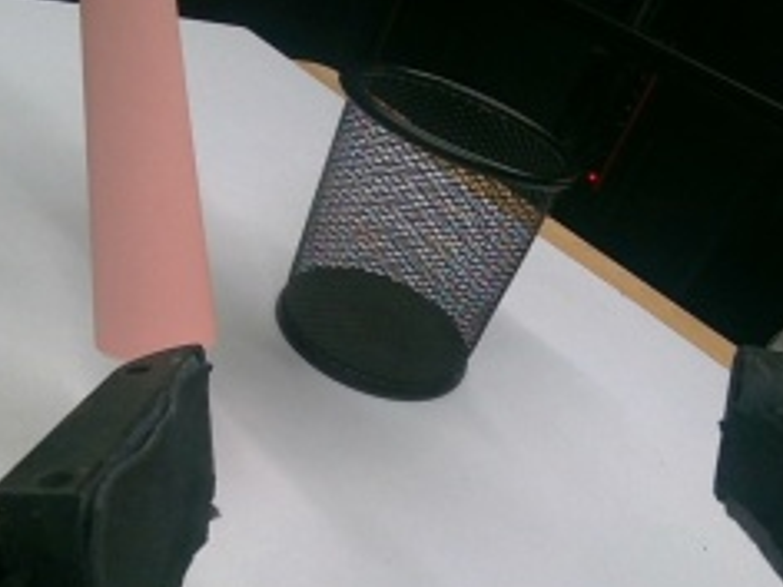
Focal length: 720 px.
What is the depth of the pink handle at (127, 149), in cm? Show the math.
Real span ≈ 2.3 cm
Edge pixels: (86, 151), (189, 147)
Span in pixels = √((189 - 86)² + (151 - 147)²) = 103 px
Depth = focal length · real span / span in pixels = 720 · 2.3 / 103 = 16.1 cm
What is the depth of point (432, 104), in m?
0.280
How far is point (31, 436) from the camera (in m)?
0.200
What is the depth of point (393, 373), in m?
0.270
